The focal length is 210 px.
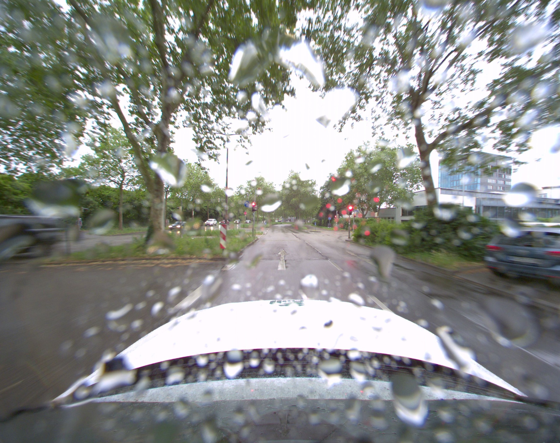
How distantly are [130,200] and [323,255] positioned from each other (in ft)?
116

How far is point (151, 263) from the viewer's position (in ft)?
25.8

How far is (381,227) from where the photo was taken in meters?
13.1

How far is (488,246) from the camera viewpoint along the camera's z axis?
593 cm

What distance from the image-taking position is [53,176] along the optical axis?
18.1m

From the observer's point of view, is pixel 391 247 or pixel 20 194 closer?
pixel 391 247

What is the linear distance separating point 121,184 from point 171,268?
2430 centimetres

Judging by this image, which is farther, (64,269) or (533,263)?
(64,269)

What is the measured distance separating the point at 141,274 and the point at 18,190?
96.9 ft

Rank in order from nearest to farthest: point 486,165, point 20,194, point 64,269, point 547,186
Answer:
point 64,269 → point 486,165 → point 20,194 → point 547,186

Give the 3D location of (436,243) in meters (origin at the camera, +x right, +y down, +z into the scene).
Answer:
(6.60, 0.98, 9.03)

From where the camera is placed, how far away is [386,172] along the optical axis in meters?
41.1

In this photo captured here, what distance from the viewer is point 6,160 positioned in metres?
14.6

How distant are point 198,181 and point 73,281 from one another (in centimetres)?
4012

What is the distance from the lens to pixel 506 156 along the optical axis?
435 inches

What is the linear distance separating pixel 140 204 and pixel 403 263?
128 feet

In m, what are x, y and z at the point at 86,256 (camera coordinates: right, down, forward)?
(-7.82, 1.41, 8.30)

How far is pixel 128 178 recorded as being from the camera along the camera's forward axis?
2615 centimetres

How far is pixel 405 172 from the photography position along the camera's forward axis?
4050 centimetres

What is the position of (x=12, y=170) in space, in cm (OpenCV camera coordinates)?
(-2155, -394, 1666)

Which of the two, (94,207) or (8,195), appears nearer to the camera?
(8,195)

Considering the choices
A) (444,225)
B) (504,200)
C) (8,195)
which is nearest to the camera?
(444,225)

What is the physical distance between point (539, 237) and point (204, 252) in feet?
34.1
